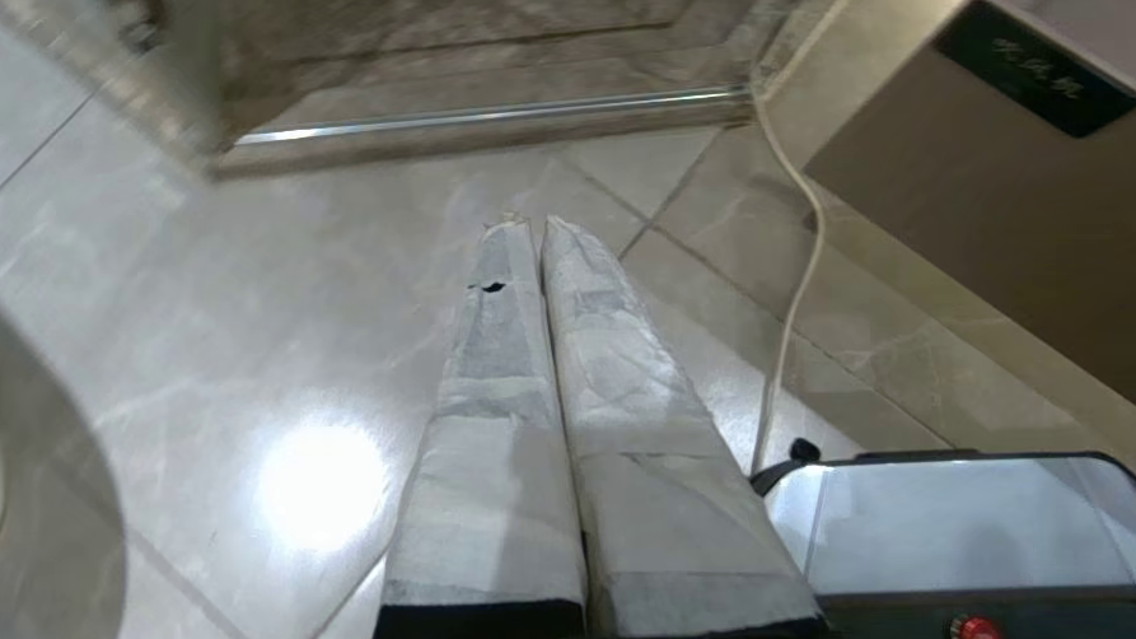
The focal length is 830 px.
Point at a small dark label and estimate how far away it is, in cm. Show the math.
Location: (1034, 83)
Endpoints: (952, 19), (1112, 121)
Apparent size = sqrt((1112 - 952)**2 + (121 - 19)**2) = 190 px
Physical size ~ 10.0 cm
Distance from the camera = focal length * physical size / apparent size = 830 * 10.0 / 190 = 43.7 cm
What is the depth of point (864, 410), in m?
0.85
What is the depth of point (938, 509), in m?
0.59
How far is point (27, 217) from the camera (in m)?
0.92
